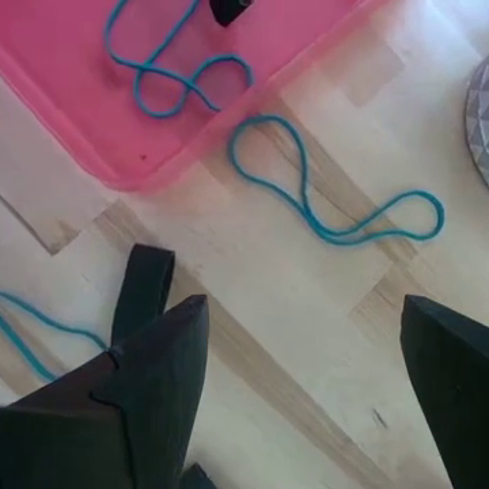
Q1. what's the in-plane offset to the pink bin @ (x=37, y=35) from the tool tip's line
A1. 0.135 m to the left, 0.077 m up

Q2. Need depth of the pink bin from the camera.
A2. 0.230 m

